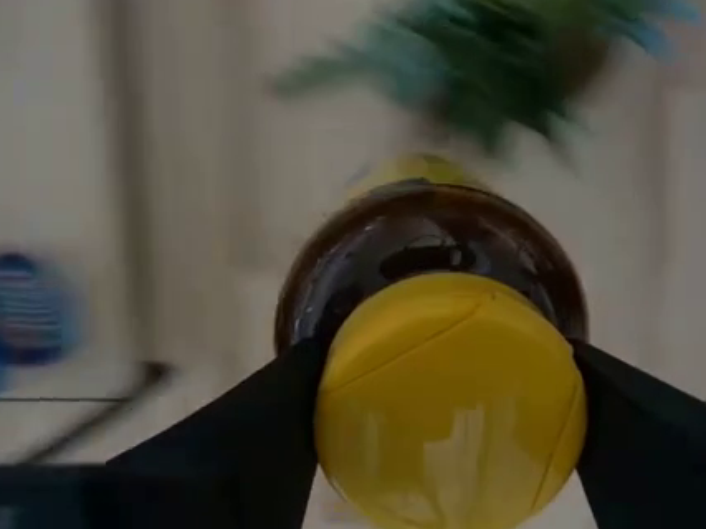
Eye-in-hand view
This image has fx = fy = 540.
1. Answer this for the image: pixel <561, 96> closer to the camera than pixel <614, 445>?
No.
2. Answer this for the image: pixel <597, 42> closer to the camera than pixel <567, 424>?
No.
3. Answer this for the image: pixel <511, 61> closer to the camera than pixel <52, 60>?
Yes.
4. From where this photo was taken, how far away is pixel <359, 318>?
8.7 centimeters.
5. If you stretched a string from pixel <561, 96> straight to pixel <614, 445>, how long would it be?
19.9 centimeters.
